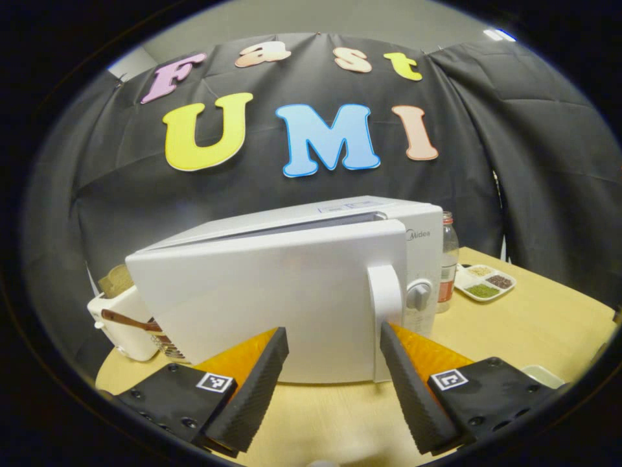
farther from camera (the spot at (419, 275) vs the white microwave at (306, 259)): the spot at (419, 275)
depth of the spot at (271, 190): 25.3 in
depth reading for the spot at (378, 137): 27.0 in
